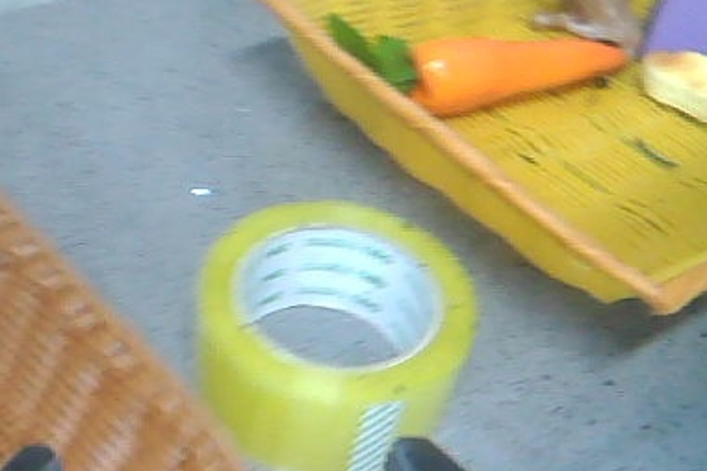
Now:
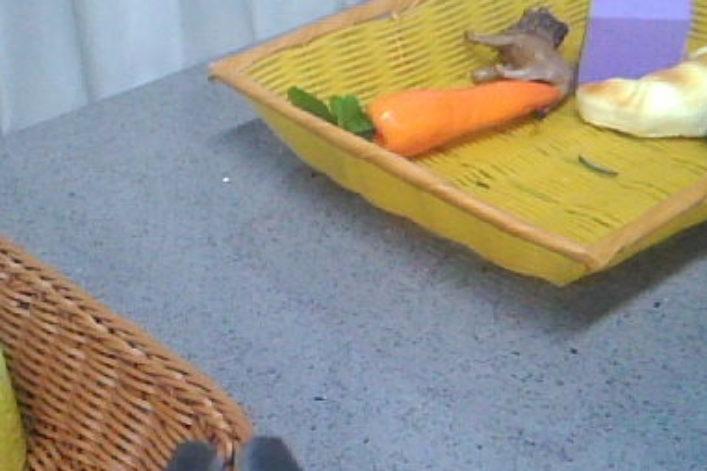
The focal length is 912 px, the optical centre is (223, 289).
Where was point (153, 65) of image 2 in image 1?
out of view
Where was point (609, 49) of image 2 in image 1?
[689, 16]
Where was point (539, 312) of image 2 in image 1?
[575, 328]
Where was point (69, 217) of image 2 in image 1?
[59, 134]
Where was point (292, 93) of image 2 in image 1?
[330, 22]
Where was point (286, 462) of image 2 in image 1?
on the gripper
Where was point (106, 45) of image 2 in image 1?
out of view
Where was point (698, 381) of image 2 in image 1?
out of view
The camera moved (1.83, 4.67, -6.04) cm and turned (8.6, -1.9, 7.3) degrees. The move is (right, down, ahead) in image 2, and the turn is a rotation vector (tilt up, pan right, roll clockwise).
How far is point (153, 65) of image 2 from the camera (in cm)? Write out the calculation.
In image 1: out of view, so can't triangulate
Estimated depth ≈ 72.3 cm
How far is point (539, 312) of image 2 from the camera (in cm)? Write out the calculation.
In image 1: (575, 328)
Lens distortion: small
Corrected for the turn = (575, 328) rotated by (-8.6, 1.9, -7.3) degrees = (627, 419)
Disparity in y = 419 - 312 = 107 px
Pixels from centre = 419 - 289 = 130 px
Depth = (focal length × move down - pixels from centre × move ahead) / disparity = (912 × 4.67 - 130 × (-6.04)) / 107 = (4259.04 - (-785.2)) / 107 = 5044.24 / 107 = 47.1 cm
